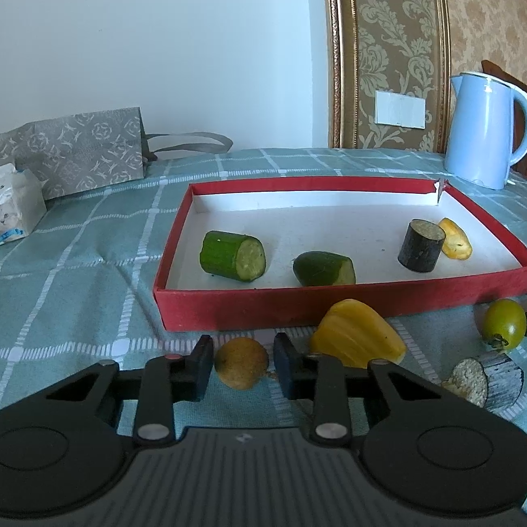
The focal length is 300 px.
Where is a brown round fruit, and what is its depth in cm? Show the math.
Pixel: (242, 359)
Edges: (222, 346), (259, 378)
Apparent span = √((259 − 222)² + (378 − 346)²) = 49 px
Physical span ≈ 2.4 cm
Distance = focal length × physical span / apparent span = 300 × 2.4 / 49 = 14.7 cm
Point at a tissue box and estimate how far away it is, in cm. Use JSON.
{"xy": [6, 209], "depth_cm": 28.9}
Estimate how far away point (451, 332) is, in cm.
17.1
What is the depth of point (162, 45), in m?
0.562
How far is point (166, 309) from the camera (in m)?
0.175
